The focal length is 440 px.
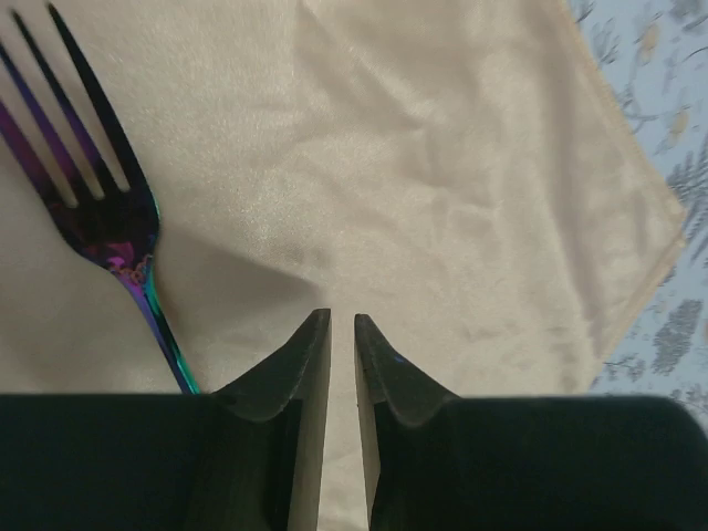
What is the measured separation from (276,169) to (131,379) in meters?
0.084

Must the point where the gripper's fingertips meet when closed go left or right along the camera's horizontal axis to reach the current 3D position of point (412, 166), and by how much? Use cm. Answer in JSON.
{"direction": "right", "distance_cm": 2.7}

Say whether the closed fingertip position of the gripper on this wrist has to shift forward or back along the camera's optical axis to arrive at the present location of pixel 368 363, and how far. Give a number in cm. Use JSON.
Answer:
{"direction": "back", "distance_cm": 5.2}

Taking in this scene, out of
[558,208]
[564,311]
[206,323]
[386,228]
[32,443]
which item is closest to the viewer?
[32,443]

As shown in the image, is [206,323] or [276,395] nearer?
[276,395]

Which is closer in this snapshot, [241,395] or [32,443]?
[32,443]

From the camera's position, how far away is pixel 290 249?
0.154 metres

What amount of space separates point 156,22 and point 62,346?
9.7cm

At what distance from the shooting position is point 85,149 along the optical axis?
0.117 meters

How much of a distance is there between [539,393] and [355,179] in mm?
179

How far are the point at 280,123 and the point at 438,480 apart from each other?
0.124 m

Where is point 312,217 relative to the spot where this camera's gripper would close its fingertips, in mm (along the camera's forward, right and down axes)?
(5, -10, -36)

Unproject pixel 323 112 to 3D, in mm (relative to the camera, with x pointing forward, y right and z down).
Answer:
(144, -7, -52)

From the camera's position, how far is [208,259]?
0.465 feet

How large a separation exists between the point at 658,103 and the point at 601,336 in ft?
0.441

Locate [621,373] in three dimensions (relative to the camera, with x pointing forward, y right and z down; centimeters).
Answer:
(29.2, 18.8, 7.1)

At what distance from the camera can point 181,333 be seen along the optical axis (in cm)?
14.5

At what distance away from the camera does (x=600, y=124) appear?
0.206 m

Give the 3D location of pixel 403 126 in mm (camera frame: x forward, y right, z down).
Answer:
(160, 21, -53)

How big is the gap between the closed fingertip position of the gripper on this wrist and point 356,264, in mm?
28

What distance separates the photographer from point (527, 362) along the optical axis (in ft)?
0.778

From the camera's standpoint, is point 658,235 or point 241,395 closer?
point 241,395

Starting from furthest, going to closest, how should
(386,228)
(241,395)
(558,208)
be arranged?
1. (558,208)
2. (386,228)
3. (241,395)

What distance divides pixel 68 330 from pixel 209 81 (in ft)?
0.278

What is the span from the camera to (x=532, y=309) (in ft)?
0.738

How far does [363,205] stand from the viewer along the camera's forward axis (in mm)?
162

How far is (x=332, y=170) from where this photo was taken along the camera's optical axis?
0.500ft
